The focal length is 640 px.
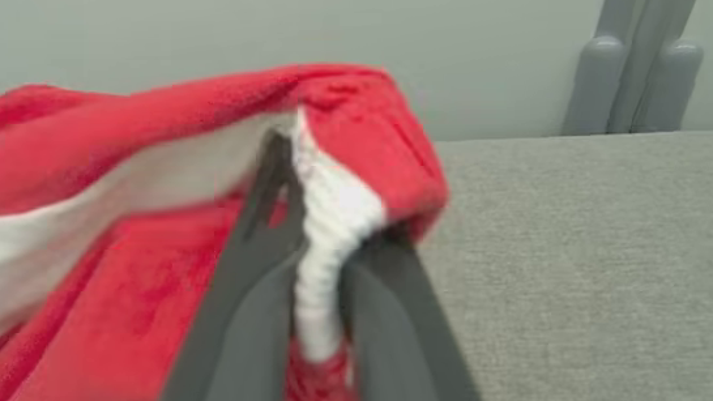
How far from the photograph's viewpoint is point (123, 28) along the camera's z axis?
57.9 centimetres

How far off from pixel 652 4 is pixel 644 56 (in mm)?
55

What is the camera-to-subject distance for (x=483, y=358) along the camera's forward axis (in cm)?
24.6

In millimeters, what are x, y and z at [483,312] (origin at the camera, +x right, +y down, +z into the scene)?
(49, 42, 260)

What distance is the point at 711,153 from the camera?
33.5cm

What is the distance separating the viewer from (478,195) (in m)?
0.310

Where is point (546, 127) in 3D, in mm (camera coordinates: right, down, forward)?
(197, -78, 683)

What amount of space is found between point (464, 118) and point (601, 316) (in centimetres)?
43.3

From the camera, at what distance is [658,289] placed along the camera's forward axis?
26.8 centimetres

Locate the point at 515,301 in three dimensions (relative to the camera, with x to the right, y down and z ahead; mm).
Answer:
(61, 38, 264)

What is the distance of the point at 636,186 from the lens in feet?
1.032

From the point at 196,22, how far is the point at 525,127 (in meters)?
0.354

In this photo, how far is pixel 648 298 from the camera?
0.264m

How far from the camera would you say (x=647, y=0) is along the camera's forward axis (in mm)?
577

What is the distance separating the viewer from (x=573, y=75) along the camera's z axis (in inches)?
25.00
